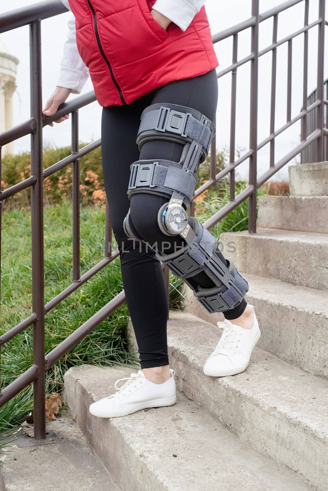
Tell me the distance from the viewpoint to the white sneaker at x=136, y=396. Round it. About 177 cm.
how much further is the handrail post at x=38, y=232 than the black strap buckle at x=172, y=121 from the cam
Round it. About 27 cm further away.
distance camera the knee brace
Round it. The knee brace sits about 162 cm away.
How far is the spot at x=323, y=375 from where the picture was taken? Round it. Somewhere near 174 cm.
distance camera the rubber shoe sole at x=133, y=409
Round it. Looks like 178 cm.
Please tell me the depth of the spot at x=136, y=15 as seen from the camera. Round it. Maybe 161 cm.
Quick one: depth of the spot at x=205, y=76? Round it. It's roughly 167 cm from the lens.
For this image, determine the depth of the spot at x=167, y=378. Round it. I'd estimate 181 cm.
